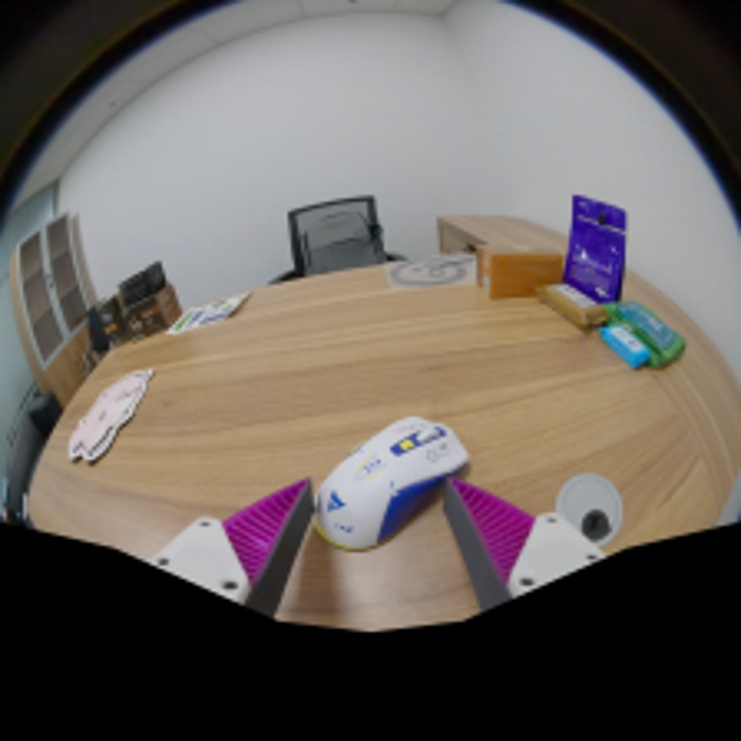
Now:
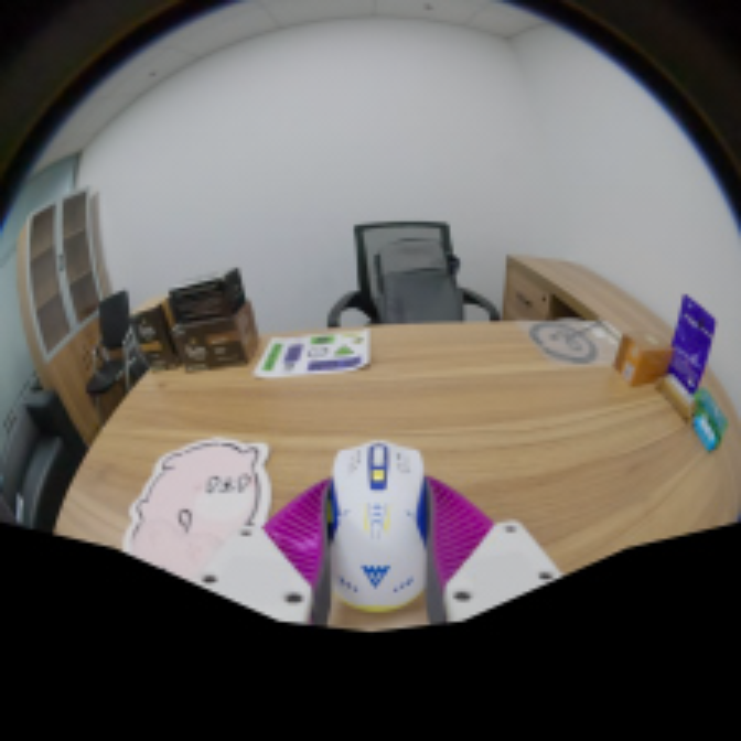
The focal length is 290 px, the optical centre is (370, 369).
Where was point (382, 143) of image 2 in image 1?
[314, 134]
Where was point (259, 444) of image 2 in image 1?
[150, 370]
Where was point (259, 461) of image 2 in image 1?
[146, 378]
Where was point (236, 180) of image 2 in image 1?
[192, 187]
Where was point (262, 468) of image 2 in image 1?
[146, 381]
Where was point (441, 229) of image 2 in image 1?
[368, 202]
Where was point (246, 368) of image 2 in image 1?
[164, 331]
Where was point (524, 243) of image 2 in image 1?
[466, 206]
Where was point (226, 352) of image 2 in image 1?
[153, 322]
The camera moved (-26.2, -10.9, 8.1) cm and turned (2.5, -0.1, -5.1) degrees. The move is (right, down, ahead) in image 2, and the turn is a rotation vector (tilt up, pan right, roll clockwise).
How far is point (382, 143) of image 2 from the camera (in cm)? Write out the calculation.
Same point in image 1: (314, 134)
Lens distortion: too large to triangulate
Depth ~ 119.1 cm
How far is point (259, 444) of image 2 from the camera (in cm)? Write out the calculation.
Same point in image 1: (150, 370)
Lens distortion: too large to triangulate
Depth ~ 33.5 cm
